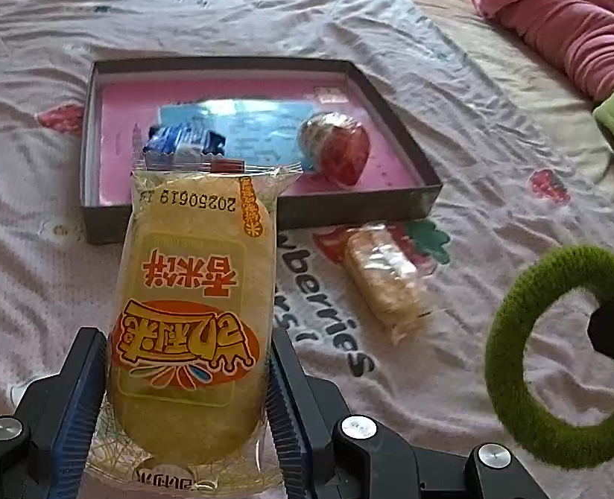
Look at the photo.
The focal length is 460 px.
Q1. For this image, determine the depth of the pink floor @ (383, 170).
A1. 17.3 inches

Q2. How far apart, point to point, are the surface at (432, 185) and the pink floor @ (383, 170)?
A2. 2.1 inches

Q3. Camera-to-surface at (527, 310) range?
A3. 5.8 inches

Q4. Can you tell how far the surface at (488, 141) is from the camera?
A4. 20.9 inches

Q5. Could you tell me how far apart the surface at (488, 141) and the surface at (259, 269) really are?
A5. 19.5 inches

Q6. From the camera's point of view, is the surface at (483, 287) more than 10 inches away?
A6. yes

